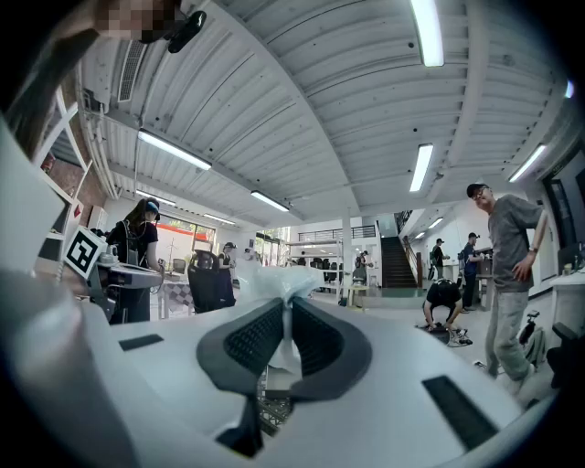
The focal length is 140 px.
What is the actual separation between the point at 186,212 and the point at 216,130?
4.129 m

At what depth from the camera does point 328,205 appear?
3856mm

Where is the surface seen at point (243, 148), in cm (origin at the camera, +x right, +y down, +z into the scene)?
(-78.6, -137.2, 202.8)

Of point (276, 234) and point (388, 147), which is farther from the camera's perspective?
point (276, 234)

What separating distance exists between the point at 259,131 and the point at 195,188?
2643 mm

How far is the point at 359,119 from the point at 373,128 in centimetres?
25.9

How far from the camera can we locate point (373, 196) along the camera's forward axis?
3.214 m

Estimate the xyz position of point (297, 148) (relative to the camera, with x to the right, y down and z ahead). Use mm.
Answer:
(104, -1321, 2013)

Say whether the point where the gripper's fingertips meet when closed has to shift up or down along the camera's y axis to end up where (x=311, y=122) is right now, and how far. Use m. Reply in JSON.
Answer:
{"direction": "up", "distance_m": 1.337}

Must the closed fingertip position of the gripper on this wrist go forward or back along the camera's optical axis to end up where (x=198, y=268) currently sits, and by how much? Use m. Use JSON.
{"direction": "forward", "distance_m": 0.810}

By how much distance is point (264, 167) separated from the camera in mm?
2508

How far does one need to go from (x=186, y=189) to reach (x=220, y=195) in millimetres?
995

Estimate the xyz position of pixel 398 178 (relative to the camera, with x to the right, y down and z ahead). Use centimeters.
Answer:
(223.5, -109.6, 235.8)

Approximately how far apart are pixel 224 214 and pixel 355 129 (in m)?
4.328

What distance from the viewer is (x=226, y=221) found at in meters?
4.685

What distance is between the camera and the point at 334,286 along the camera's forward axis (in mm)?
3237

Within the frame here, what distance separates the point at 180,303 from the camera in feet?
4.076

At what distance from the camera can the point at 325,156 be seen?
213.7 cm

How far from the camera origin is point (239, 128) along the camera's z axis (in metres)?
1.640

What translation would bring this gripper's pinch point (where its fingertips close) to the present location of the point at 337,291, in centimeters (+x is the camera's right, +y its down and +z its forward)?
(115.9, 142.9, 304.5)

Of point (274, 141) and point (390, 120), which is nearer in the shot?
point (390, 120)

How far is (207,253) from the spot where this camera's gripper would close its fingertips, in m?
1.060

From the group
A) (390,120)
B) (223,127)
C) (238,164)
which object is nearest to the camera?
(390,120)

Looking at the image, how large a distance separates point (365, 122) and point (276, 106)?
1.154 meters

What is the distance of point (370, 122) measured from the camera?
139.8cm

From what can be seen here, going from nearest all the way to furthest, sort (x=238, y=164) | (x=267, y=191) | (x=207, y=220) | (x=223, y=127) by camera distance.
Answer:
(x=223, y=127), (x=238, y=164), (x=267, y=191), (x=207, y=220)

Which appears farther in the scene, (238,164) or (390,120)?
(238,164)
